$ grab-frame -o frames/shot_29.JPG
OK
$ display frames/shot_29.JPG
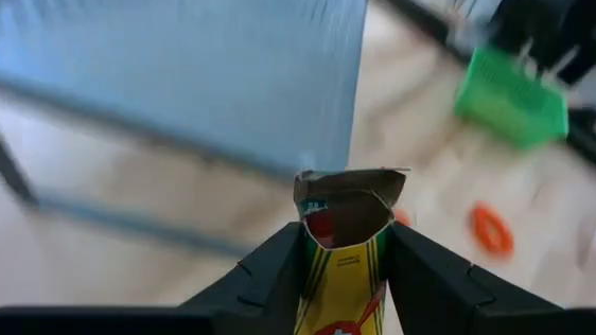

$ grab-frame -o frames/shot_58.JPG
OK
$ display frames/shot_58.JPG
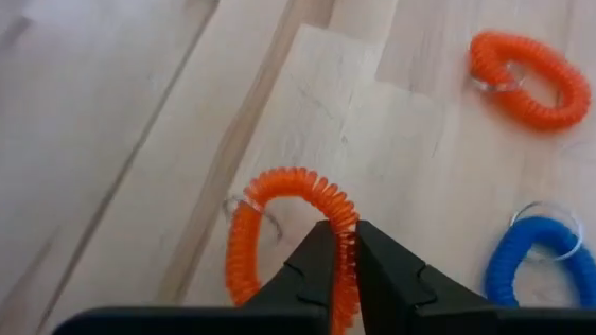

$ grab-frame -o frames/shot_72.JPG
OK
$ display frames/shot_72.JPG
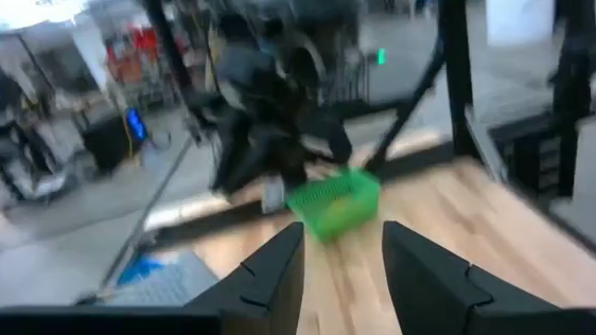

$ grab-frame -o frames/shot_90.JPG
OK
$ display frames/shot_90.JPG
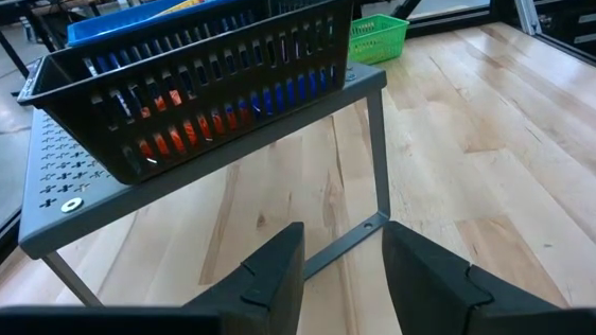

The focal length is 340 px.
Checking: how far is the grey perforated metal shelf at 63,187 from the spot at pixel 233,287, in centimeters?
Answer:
approx. 16 cm
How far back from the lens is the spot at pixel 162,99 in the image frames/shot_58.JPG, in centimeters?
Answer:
approx. 16 cm
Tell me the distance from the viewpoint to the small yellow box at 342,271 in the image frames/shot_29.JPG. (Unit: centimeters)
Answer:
approx. 9 cm
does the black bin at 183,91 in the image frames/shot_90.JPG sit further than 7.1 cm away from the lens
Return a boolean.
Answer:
true
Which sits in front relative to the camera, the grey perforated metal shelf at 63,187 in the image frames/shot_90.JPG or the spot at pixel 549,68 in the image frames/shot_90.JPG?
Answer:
the grey perforated metal shelf at 63,187 in the image frames/shot_90.JPG
